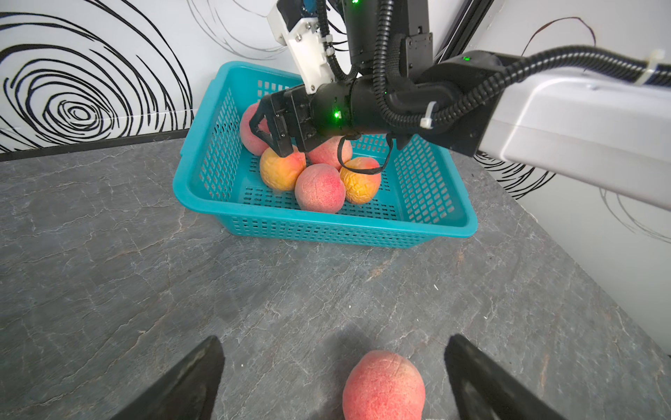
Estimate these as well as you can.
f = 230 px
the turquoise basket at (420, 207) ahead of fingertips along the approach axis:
28.2 cm.
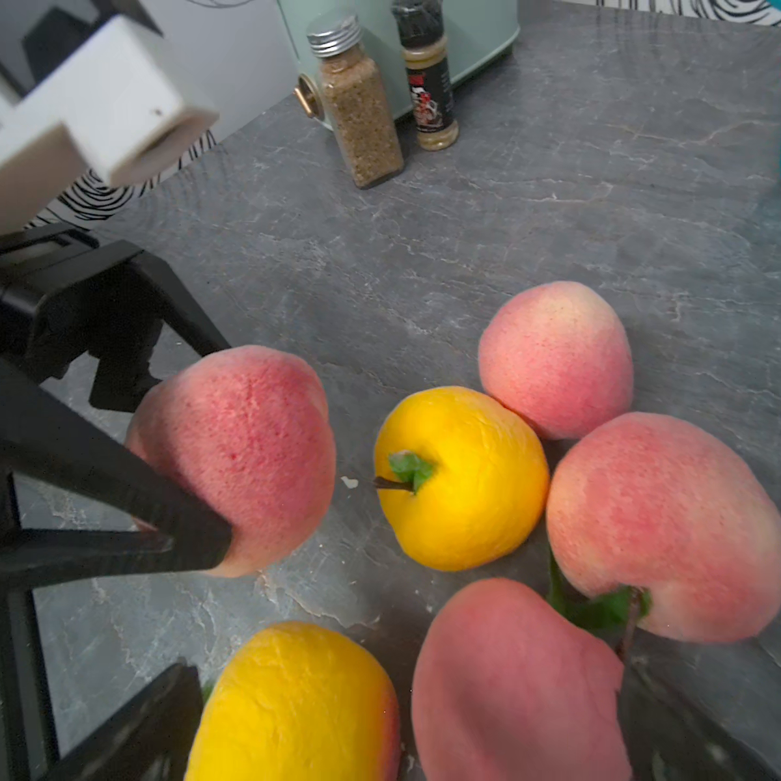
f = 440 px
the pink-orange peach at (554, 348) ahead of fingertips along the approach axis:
11.7 cm.
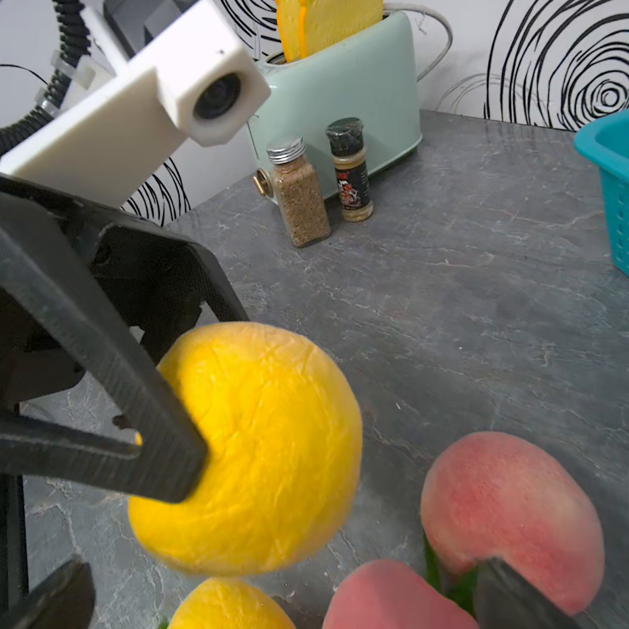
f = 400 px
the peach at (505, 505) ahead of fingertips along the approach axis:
5.9 cm.
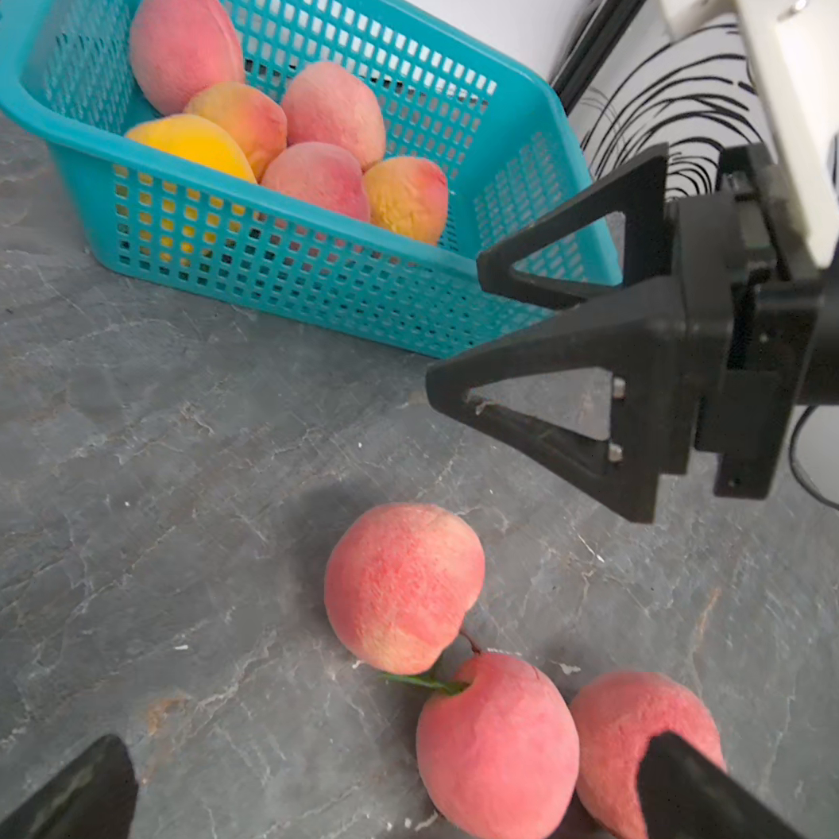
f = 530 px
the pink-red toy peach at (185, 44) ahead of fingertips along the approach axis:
35.9 cm.
